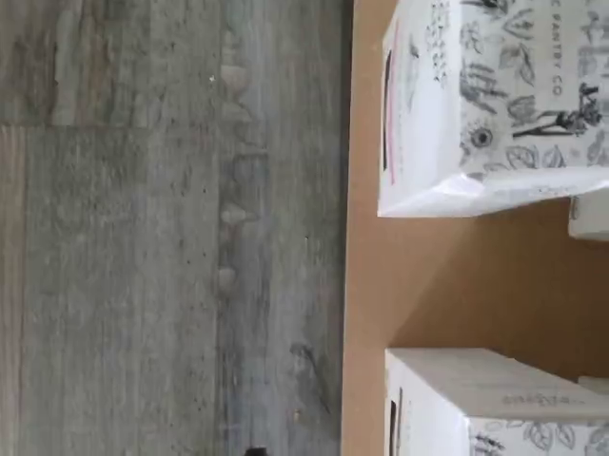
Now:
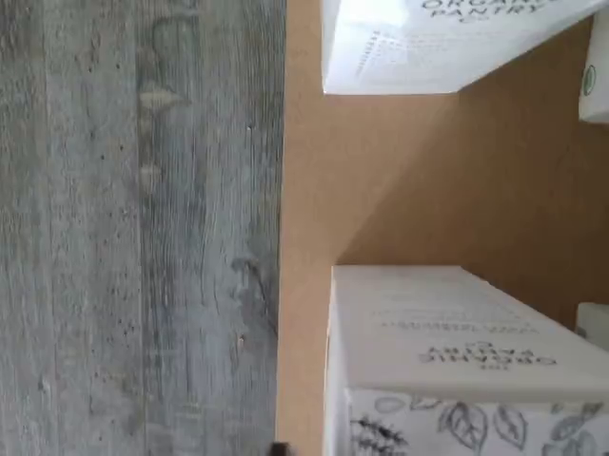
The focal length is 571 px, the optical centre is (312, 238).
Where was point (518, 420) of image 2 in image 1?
[569, 431]
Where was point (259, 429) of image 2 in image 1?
out of view
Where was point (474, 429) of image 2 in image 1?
[544, 438]
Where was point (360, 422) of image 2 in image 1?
[476, 437]
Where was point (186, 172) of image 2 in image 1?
[255, 273]
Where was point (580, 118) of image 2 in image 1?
[570, 235]
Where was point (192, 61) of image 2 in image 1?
[262, 187]
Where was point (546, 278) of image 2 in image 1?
[552, 358]
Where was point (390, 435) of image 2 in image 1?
[495, 444]
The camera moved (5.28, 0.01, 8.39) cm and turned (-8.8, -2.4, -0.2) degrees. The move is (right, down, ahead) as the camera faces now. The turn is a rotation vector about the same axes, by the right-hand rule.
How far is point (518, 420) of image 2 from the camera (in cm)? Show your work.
In image 1: (569, 431)
Lens distortion: small
Without the rotation = (569, 431) rotated by (8.8, 2.4, 0.2) degrees = (587, 341)
Parallax in y = 341 - 420 = -79 px
Pixels from centre = 341 - 238 = 103 px
Depth = (focal length × move down - pixels from centre × move ahead) / parallax = (571 × 0.01 - 103 × 8.39) / (-79) = (5.71 - 864.17) / (-79) = -858.46 / (-79) = 10.9 cm
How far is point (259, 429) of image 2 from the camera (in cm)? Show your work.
In image 1: out of view, so can't triangulate
Depth by eye ≈ 37.9 cm
